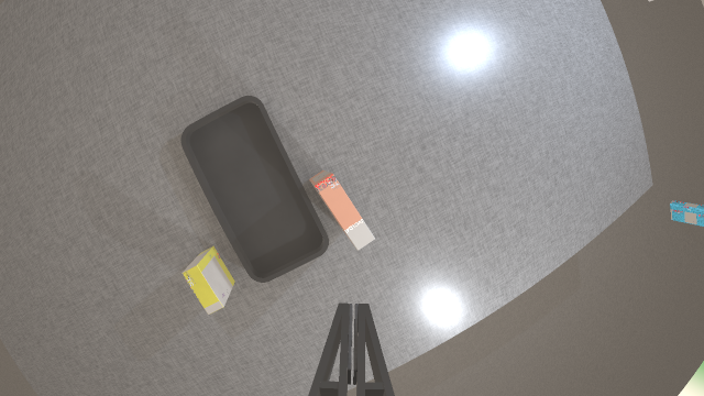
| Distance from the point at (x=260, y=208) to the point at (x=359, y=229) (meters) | 0.19 metres |
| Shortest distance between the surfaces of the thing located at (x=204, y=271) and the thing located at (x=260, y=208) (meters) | 0.04 metres |
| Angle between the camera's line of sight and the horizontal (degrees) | 78 deg |
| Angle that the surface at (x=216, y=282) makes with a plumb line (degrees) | 0 deg |
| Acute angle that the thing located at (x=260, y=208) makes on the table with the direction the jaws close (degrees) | 63 deg |
